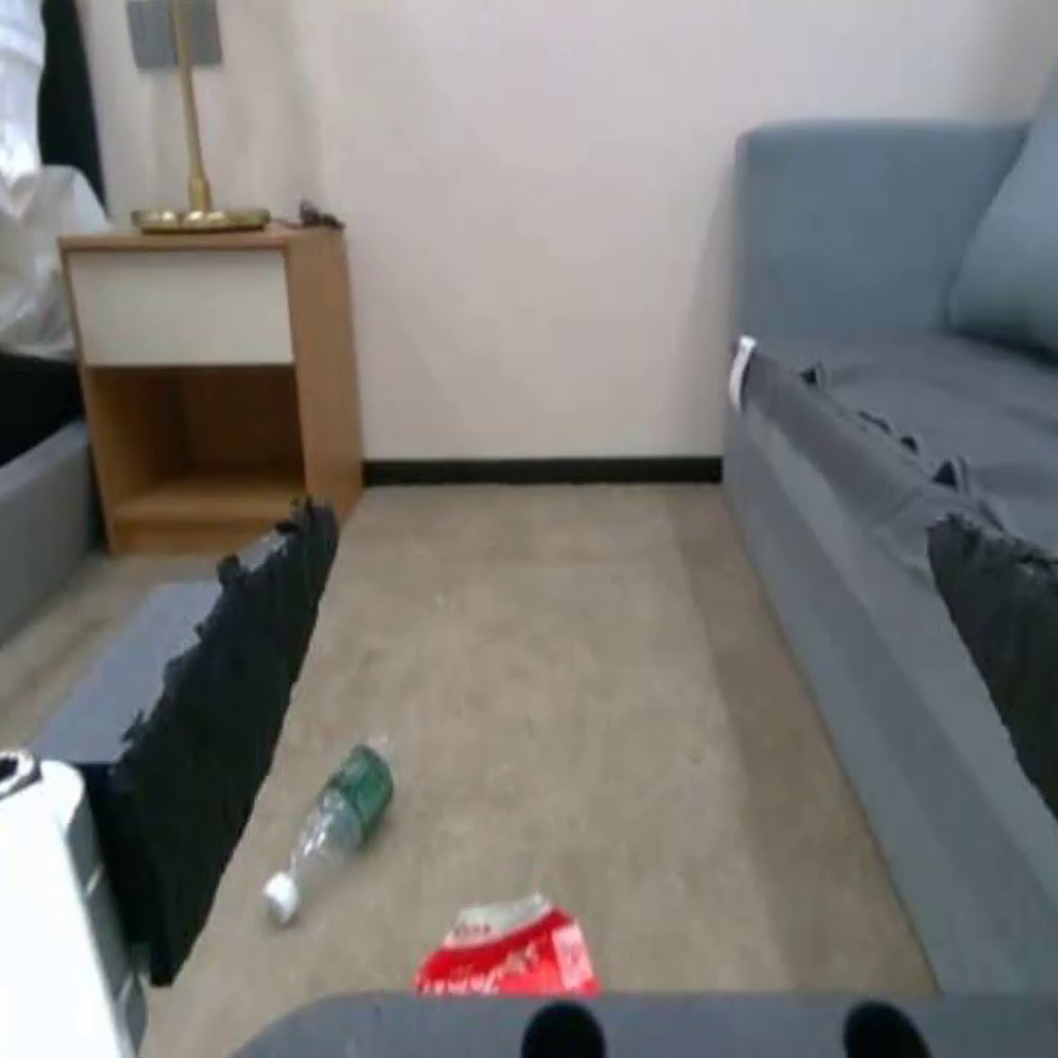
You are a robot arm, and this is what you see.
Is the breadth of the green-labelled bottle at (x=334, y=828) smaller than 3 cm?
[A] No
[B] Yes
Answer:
[A] No
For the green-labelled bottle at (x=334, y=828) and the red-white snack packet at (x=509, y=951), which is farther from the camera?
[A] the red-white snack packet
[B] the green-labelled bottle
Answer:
[B] the green-labelled bottle
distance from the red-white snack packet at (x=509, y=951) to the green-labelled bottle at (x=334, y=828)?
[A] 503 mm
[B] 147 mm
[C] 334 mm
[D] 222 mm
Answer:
[D] 222 mm
